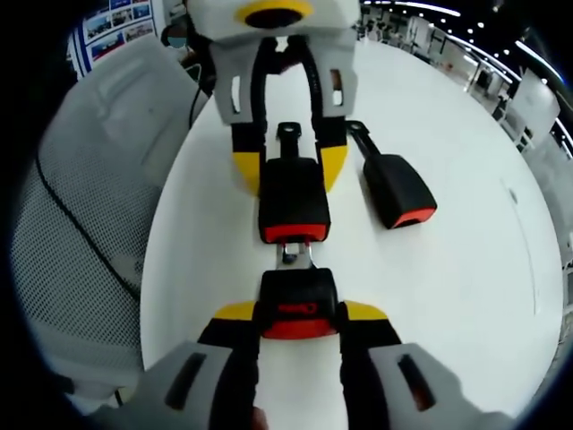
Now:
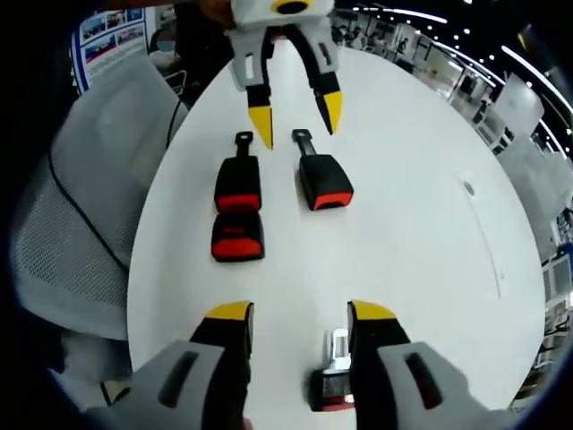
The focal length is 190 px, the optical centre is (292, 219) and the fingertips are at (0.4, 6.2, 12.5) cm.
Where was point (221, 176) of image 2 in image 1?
[266, 190]
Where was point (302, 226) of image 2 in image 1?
[378, 248]
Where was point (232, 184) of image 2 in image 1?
[284, 206]
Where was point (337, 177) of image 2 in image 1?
[419, 189]
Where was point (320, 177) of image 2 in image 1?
[401, 189]
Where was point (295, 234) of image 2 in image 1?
[373, 260]
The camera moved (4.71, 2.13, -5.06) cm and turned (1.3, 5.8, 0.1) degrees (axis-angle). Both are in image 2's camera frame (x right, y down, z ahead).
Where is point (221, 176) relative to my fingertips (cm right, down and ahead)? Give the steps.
Match in image 1: (266, 190)
Lens distortion: too large to triangulate
Depth by eye ≈ 18.5 cm
Right of the camera ≈ -7.4 cm
Down from the camera ≈ -4.5 cm
From the fingertips = (right, down, depth) - fingertips = (-7.4, -4.5, 18.5) - (0.4, 6.2, 12.5) = (-7.8, -10.7, 6.0) cm
If I closed now, would that point be between the fingertips? no
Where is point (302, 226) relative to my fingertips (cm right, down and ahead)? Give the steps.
Match in image 1: (378, 248)
Lens distortion: too large to triangulate
Depth by eye ≈ 20.3 cm
Right of the camera = (x - centre x) * depth / focal length = (302 - 292) * 20.3 / 190 = 1.1 cm
Down from the camera = (y - centre y) * depth / focal length = (226 - 219) * 20.3 / 190 = 0.7 cm
From the fingertips = (right, down, depth) - fingertips = (1.1, 0.7, 20.3) - (0.4, 6.2, 12.5) = (0.7, -5.5, 7.8) cm
If I closed now, would that point be between the fingertips? no
